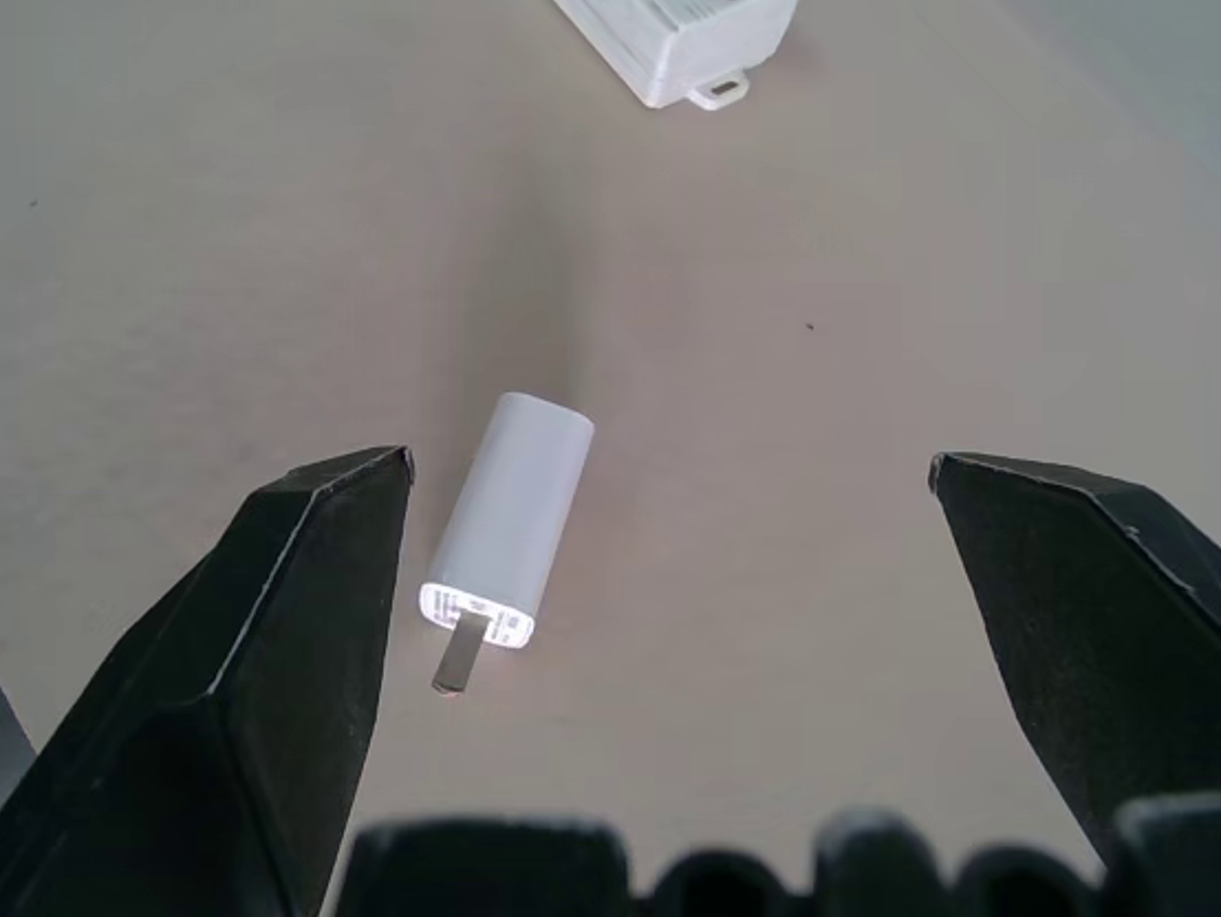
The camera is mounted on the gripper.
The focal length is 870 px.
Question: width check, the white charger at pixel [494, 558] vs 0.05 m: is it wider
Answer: No

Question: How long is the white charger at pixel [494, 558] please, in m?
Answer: 0.069 m

